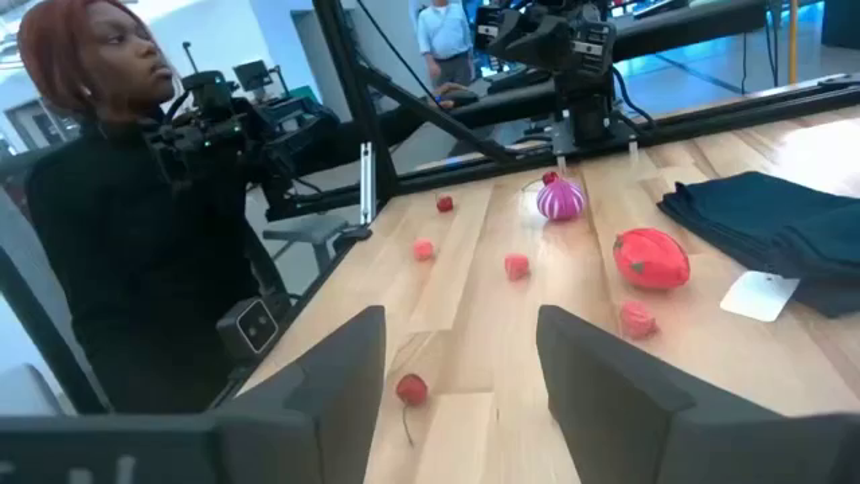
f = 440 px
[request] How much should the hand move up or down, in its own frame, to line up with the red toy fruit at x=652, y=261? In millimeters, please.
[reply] Down: 78 millimeters
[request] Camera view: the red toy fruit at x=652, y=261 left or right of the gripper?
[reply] Right
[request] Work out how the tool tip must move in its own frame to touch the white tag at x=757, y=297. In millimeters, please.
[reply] Right: 233 millimeters / down: 94 millimeters / forward: 190 millimeters
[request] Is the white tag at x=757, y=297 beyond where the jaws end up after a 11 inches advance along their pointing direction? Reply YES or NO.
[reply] NO
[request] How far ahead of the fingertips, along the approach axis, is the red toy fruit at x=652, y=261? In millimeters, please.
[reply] About 222 millimeters
